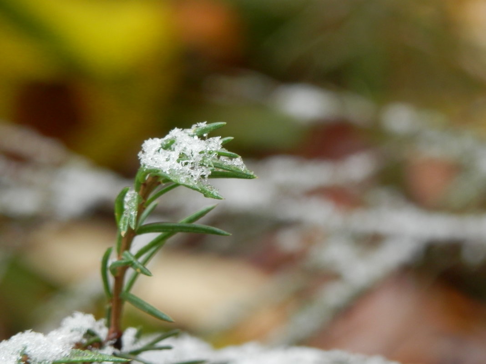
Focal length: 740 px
The range from the camera to the green needle leaf at (179, 228) is 11.8 cm.
From where the picture was taken, the plant sprig at (144, 198) is about 11.8 cm away.
The plant stem at (122, 270) lies at roughly 12.2 cm from the camera.
The photo places the surface at (218, 155) at a depth of 11.4 cm.
Measured in 3D, the distance from the plant stem at (122, 270) to the plant sprig at (144, 198) is 1.3 cm.
In camera coordinates, the surface at (173, 143) has a depth of 11.4 cm.
